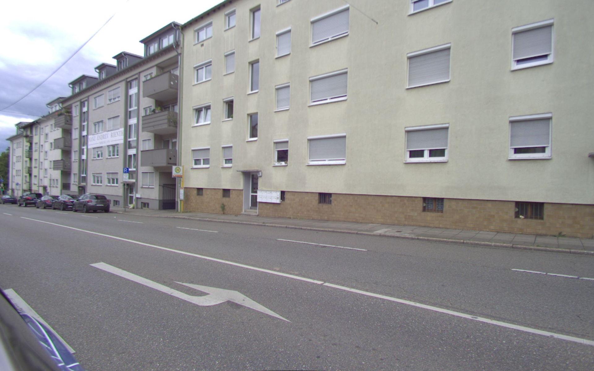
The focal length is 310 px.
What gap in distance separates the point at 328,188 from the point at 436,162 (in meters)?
4.88

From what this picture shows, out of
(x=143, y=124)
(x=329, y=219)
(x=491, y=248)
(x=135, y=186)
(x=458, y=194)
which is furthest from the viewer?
(x=135, y=186)

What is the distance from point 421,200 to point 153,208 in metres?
21.5

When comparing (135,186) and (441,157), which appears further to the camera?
(135,186)

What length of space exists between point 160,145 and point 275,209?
1457 centimetres

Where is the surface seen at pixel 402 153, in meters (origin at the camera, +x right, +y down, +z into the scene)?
(4.43, -1.22, 12.46)

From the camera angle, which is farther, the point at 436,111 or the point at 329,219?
the point at 329,219

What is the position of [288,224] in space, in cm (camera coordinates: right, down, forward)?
(-16, 179, 1407)

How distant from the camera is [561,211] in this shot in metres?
9.41

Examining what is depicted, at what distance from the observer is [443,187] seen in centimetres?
1146

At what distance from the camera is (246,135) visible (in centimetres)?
1844

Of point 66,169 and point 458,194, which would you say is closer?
point 458,194

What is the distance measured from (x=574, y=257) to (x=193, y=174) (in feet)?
65.8

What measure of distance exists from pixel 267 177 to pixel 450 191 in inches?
367

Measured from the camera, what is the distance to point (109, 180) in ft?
103

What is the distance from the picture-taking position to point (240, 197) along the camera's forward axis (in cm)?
1857

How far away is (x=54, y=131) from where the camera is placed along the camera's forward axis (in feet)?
146

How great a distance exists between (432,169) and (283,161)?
776 centimetres

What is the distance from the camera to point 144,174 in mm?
26892

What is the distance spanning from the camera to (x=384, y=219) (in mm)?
12938

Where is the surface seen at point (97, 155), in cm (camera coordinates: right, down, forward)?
(-2157, -318, 3422)

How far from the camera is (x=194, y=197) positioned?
71.6 feet

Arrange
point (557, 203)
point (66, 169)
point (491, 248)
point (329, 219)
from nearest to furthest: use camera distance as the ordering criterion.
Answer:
point (491, 248), point (557, 203), point (329, 219), point (66, 169)
